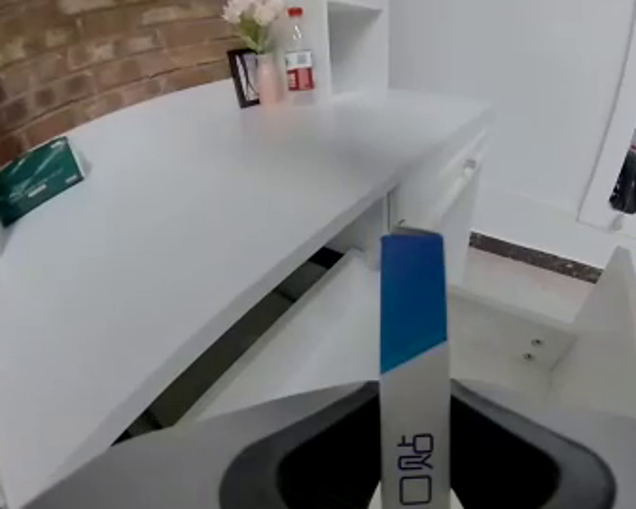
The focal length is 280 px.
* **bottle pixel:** column 301, row 53
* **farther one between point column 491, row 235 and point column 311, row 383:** point column 491, row 235
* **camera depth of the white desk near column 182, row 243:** 24.8 cm
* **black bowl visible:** no
